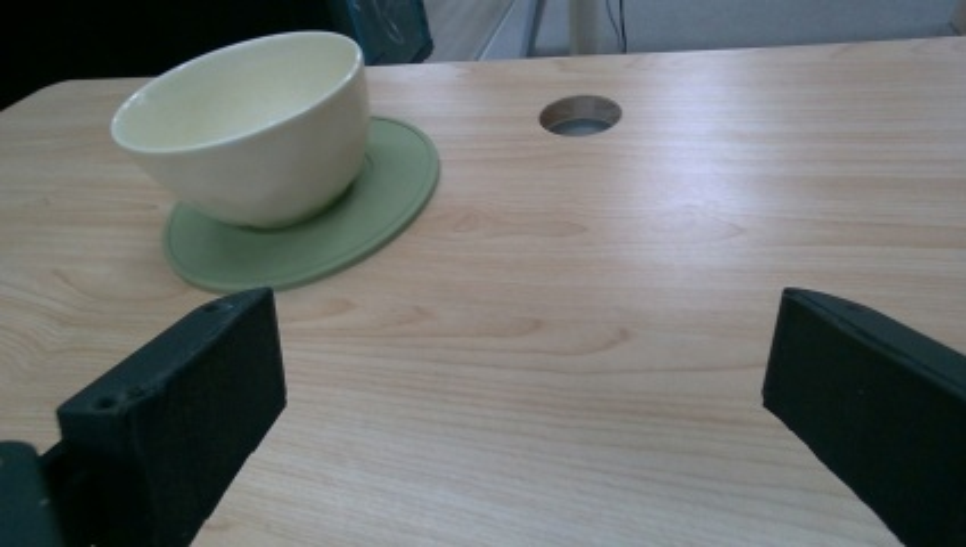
What's the range from the camera to the green coaster at [228, 258] (meters)? No need to be exact. Looks like 0.25 metres.
distance the white bowl at [260, 110] and the green coaster at [228, 258]
Report lengths in meters. No need to be exact. 0.10 metres or so.
The white bowl at [260, 110] — depth (meters)? No need to be exact. It's 0.30 metres away.
Teleop here, how wide is the white bowl at [260, 110] so I can set the jaws (meters)? No need to be exact. Around 0.10 metres across.
